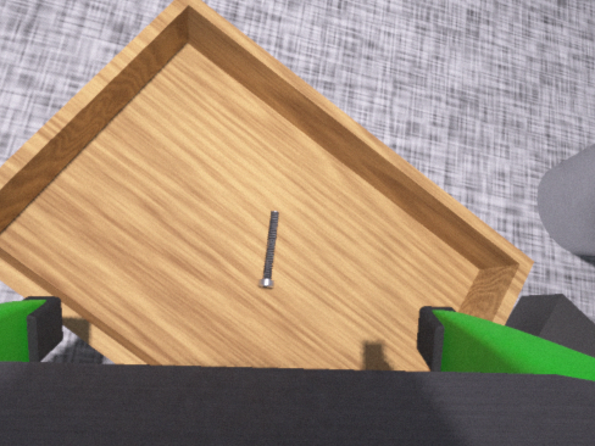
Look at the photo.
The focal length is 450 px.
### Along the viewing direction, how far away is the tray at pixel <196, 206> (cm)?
Depth: 22.2 cm.

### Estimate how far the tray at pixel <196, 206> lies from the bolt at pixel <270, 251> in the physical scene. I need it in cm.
Close to 4.3 cm.

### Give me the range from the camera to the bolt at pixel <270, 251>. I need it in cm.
It's roughly 22.2 cm from the lens.

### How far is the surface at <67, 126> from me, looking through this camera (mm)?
The camera is 184 mm from the surface at <67, 126>.

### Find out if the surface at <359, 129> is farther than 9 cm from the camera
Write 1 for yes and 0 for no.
1

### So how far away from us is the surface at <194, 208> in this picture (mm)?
I'd estimate 221 mm.

